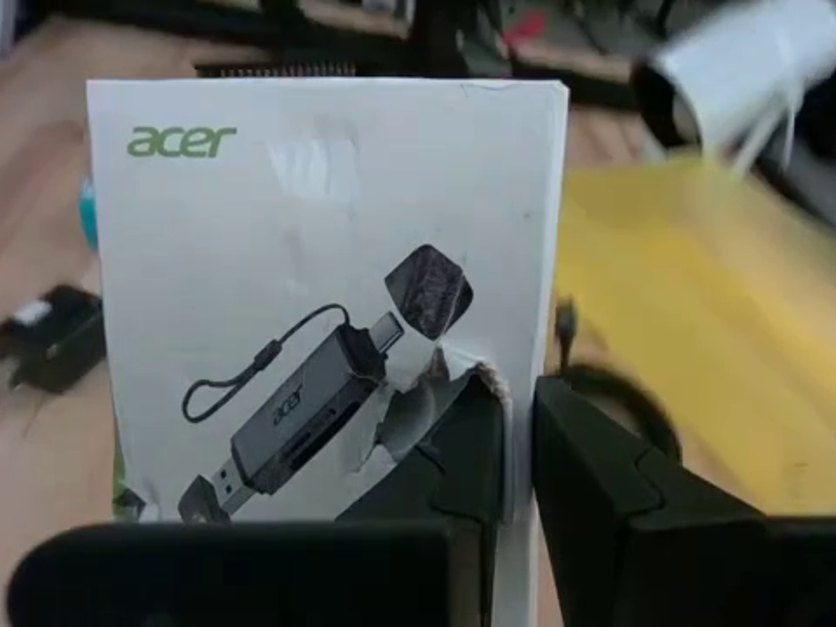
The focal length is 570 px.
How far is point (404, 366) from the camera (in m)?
0.10
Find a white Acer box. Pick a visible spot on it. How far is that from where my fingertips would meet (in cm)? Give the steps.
Where the fingertips would meet: at (525, 406), depth ≈ 10.9 cm
White Acer box: at (328, 208), depth ≈ 9.5 cm
Ahead = object depth − fingertip depth = 9.5 − 10.9 = -1.4 cm
Right of the fingertips ≈ -3.4 cm
Down from the fingertips ≈ -3.6 cm
Distance = √(ahead² + right² + down²) = √((-1.4)² + (-3.4)² + (-3.6)²) = 5.1 cm
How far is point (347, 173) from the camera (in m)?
0.09
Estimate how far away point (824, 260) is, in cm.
41.2
